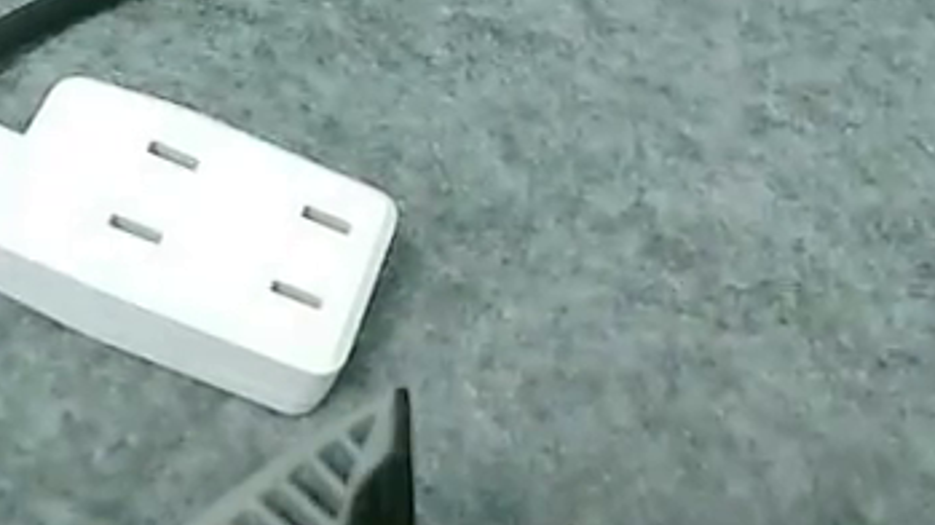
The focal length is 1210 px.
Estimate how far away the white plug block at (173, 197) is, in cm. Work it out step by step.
True size ≈ 3.3 cm
Edges: (115, 346), (205, 117)
Size in pixels = √((205 − 115)² + (346 − 117)²) = 246 px
Distance = focal length × true size / size in pixels = 1210 × 3.3 / 246 = 16.2 cm
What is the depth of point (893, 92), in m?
0.248
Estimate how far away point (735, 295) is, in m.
0.207
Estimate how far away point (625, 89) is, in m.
0.221
